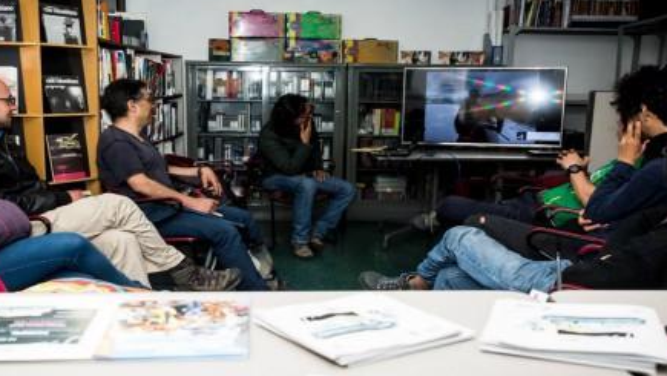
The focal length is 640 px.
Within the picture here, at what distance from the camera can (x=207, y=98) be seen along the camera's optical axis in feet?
18.1

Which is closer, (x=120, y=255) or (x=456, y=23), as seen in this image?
(x=120, y=255)

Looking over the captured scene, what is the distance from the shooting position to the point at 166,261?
2948mm

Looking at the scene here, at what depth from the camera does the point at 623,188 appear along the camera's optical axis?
2.38 m

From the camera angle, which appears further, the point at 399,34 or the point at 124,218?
the point at 399,34

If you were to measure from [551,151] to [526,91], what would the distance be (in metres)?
0.54

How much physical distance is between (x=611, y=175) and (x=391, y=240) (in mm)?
2502

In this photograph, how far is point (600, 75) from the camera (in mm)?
6157

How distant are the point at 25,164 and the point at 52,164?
35 cm

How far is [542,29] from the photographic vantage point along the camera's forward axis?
5533mm

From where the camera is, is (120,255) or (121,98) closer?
(120,255)

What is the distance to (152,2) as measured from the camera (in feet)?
18.7

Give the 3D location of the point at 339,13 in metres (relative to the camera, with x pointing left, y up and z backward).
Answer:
(-0.05, 1.58, -5.84)

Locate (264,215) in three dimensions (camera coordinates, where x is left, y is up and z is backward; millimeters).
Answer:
(606, -243, -5544)

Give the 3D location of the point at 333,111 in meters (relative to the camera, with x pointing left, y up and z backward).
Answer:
(0.00, 0.67, -5.63)

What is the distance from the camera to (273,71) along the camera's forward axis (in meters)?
5.52

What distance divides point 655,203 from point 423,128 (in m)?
3.29

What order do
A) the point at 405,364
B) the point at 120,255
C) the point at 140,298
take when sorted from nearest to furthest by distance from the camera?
the point at 405,364
the point at 140,298
the point at 120,255

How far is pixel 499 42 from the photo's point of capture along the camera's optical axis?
570 cm

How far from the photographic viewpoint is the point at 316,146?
5005 millimetres

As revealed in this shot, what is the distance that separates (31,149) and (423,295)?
2.84 metres

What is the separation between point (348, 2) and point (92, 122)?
3.04 meters

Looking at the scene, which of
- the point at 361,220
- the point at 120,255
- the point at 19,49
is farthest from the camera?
the point at 361,220
